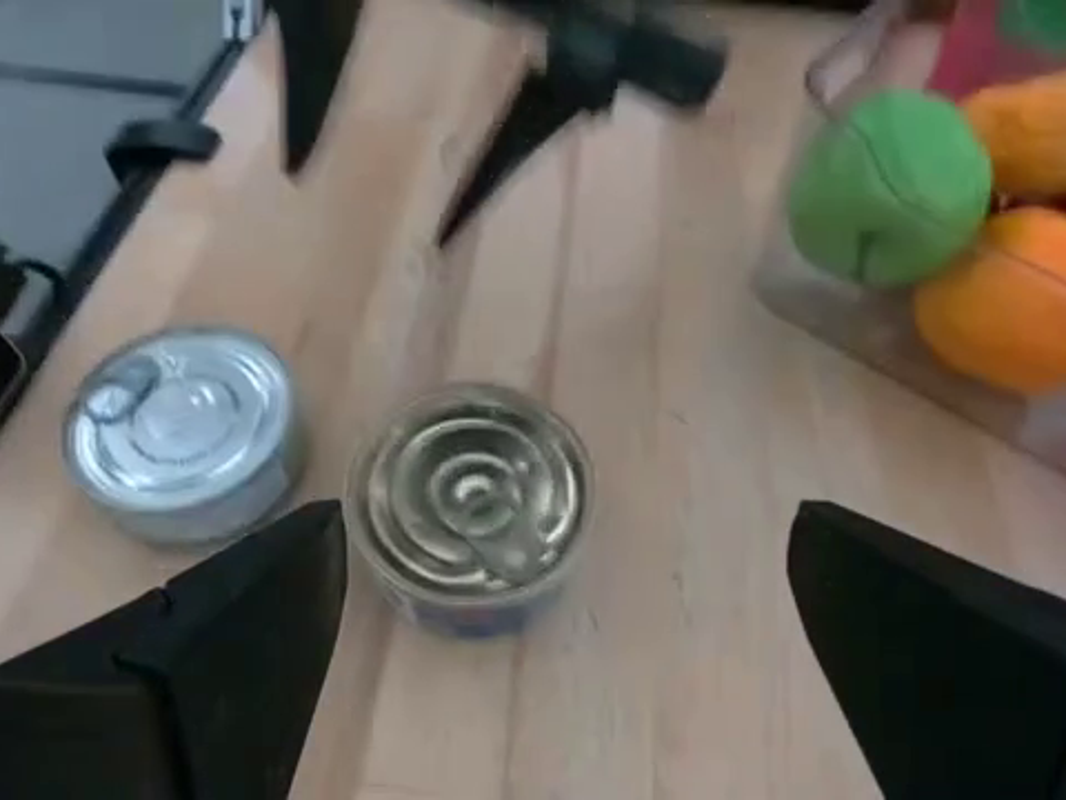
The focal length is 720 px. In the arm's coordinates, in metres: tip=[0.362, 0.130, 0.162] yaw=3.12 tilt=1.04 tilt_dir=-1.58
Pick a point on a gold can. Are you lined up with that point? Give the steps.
Gold can: pixel (467, 510)
Spot straight below the gripper: (542, 764)
Error right in the picture ≈ -0.023 m
Error up in the picture ≈ 0.067 m
Picture right, in the arm's axes = (cos(yaw), sin(yaw)) = (cos(3.12), sin(3.12)) = (-1.000, 0.022)
Picture up, in the arm's axes = (-sin(yaw), cos(yaw)) = (-0.022, -1.000)
Move = error right · picture right + error up · picture up = -0.023 · (-1.000, 0.022) + 0.067 · (-0.022, -1.000) = (0.022, -0.068) m
Goal = tip + move = (0.362, 0.130) + (0.022, -0.068) = (0.384, 0.062) m
Length of the move = √(0.022² + (-0.068)²) = 0.071 m
Lined up (within 0.02 m)? 0.071 ≥ 0.02, so no
